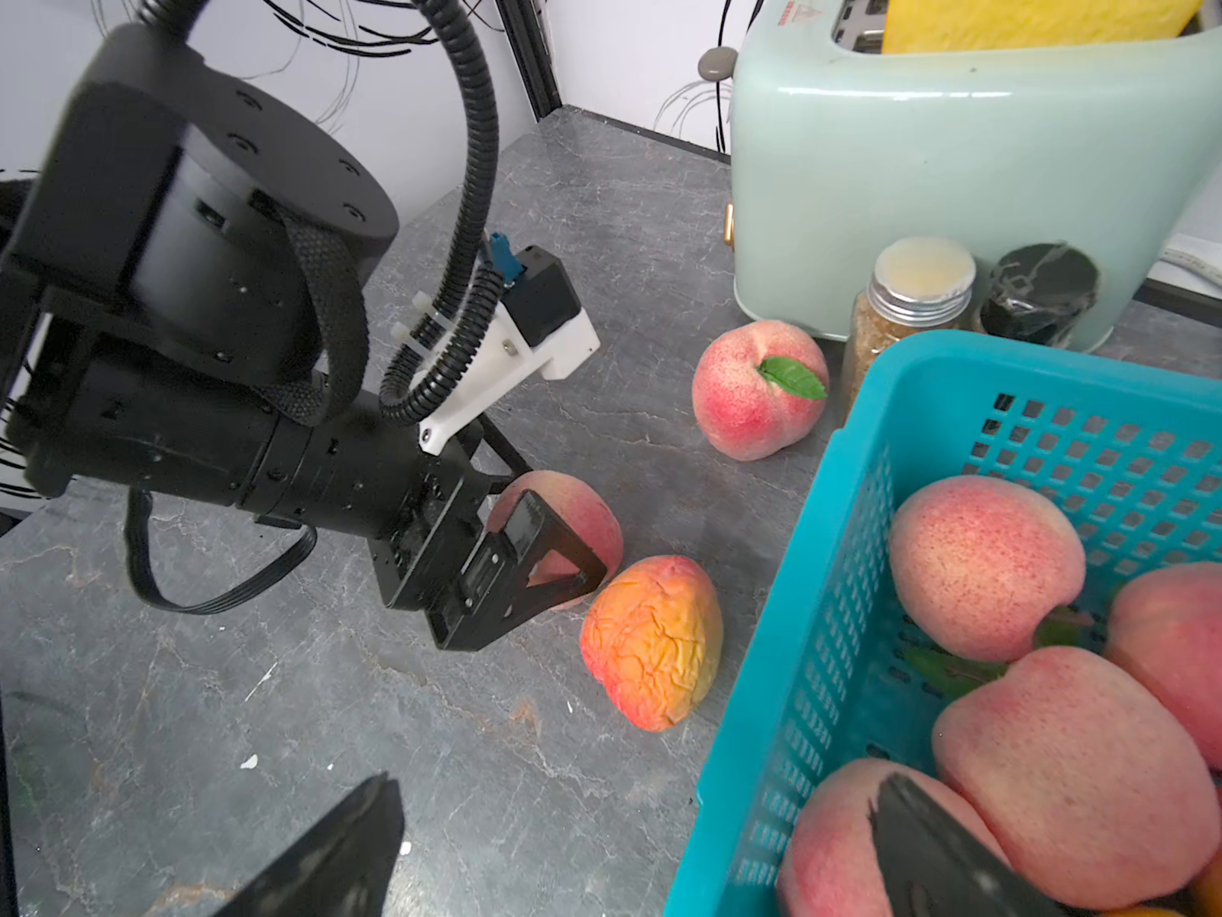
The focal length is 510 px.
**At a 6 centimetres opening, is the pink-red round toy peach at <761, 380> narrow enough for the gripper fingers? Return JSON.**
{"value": false}

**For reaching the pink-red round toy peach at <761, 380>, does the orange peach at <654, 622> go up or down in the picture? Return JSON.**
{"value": "up"}

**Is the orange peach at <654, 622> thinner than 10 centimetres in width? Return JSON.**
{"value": true}

